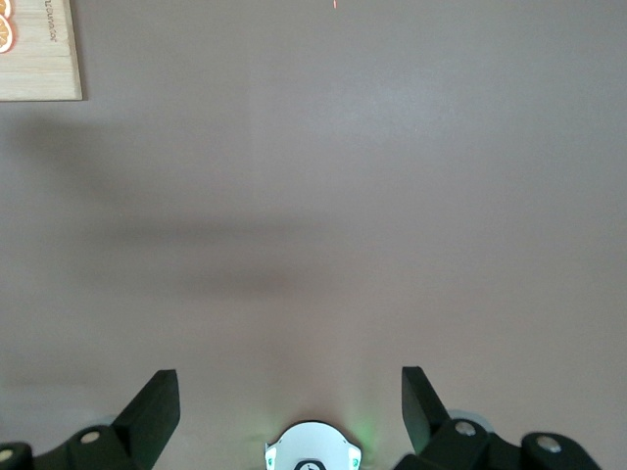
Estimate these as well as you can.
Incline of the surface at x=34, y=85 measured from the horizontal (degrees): 2
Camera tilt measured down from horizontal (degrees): 78
